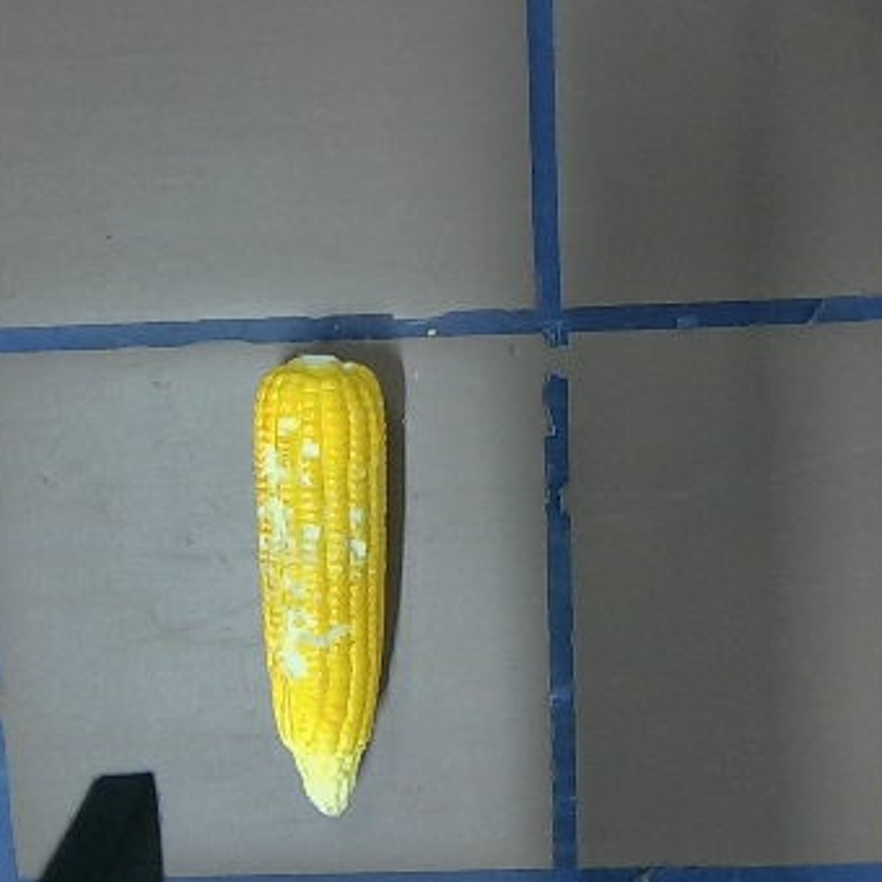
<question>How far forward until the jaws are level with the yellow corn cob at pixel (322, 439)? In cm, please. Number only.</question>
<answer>27.5</answer>
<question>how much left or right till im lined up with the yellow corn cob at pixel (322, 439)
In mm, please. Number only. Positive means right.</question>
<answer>-51</answer>
